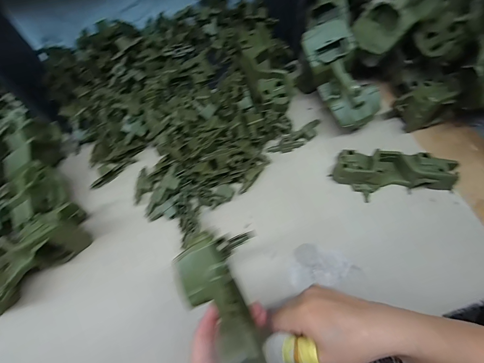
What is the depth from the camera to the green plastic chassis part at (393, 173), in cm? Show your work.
Edge pixels: (331, 176), (458, 172)
Actual size across the line of sight ≈ 19.8 cm
Apparent size = sqrt((458 - 331)^2 + (176 - 172)^2) = 127 px
Focal length ≈ 250 px
Distance = focal length * actual size / apparent size = 250 * 19.8 / 127 = 39.0 cm
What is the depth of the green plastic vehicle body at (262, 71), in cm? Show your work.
Edge pixels: (241, 26), (278, 111)
Actual size across the line of sight ≈ 16.6 cm
Apparent size = sqrt((278 - 241)^2 + (111 - 26)^2) = 93 px
Distance = focal length * actual size / apparent size = 250 * 16.6 / 93 = 44.6 cm
